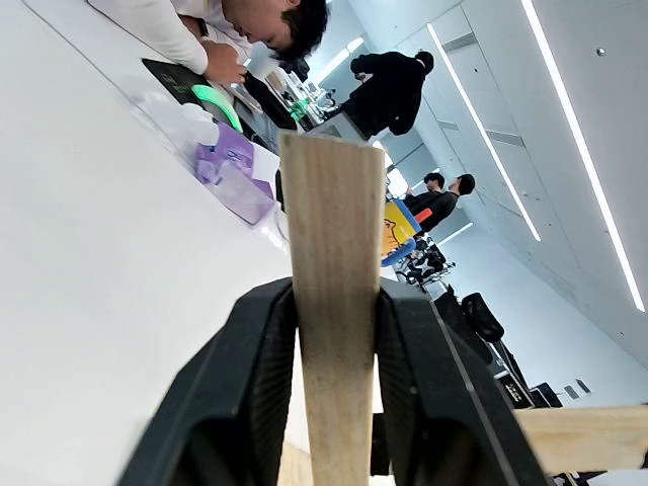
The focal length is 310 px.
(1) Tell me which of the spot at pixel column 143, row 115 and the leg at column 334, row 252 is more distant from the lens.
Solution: spot at pixel column 143, row 115
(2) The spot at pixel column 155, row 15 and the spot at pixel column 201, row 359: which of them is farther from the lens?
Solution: spot at pixel column 155, row 15
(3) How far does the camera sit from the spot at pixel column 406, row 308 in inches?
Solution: 2.9
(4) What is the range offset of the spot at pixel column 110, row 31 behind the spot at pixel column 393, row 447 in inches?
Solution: 17.8
